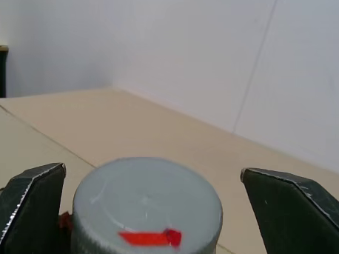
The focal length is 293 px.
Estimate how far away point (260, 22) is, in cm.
63.4
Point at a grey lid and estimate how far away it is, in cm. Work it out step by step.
Location: (147, 207)
Edge pixels: (73, 215), (221, 219)
Size in pixels = √((221 - 73)² + (219 - 215)²) = 148 px
True size ≈ 4.2 cm
Depth = focal length × true size / size in pixels = 293 × 4.2 / 148 = 8.3 cm
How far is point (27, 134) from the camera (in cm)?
51.5
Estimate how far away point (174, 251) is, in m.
0.064
